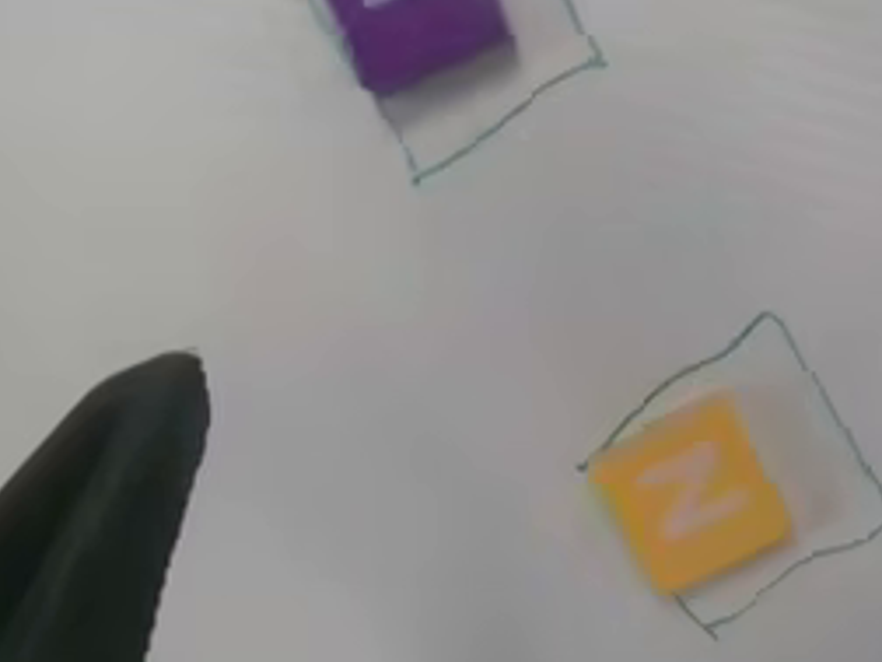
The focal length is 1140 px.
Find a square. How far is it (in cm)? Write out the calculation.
Location: (698, 509)
Edge pixels: (655, 426), (727, 570)
Apparent size = sqrt((727 - 655)^2 + (570 - 426)^2) = 161 px
Actual size: about 3.2 cm
Depth = focal length * actual size / apparent size = 1140 * 3.2 / 161 = 22.7 cm
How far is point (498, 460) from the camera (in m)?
0.240
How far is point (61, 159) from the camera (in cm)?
23.8
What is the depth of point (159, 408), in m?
0.117
